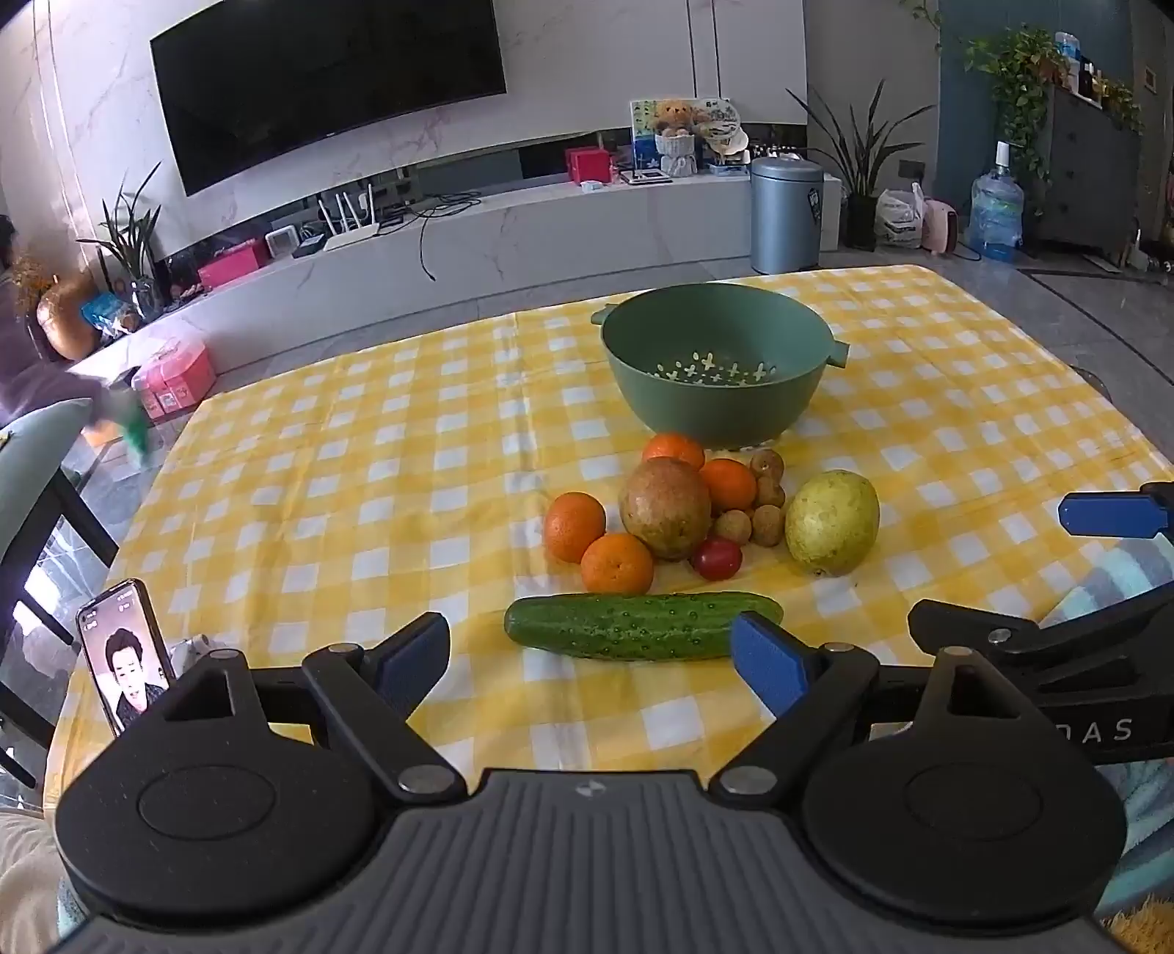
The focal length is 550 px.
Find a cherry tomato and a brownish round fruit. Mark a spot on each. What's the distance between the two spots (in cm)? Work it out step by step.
Cherry tomato: pixel (717, 558), depth ≈ 34.1 cm
Brownish round fruit: pixel (666, 508), depth ≈ 33.1 cm
Gap across the image ≈ 4.8 cm
Depth gap = 34.1 - 33.1 = 1.0 cm
Straight-line distance = sqrt(gap across the image^2 + depth gap^2) = sqrt(4.8^2 + 1.0^2) = 4.9 cm
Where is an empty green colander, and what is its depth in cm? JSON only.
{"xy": [716, 368], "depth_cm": 53.6}
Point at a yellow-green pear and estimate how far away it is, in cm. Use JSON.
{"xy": [831, 522], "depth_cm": 31.4}
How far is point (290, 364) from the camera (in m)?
1.650
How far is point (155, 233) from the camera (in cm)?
148.7
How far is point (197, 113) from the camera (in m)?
1.179
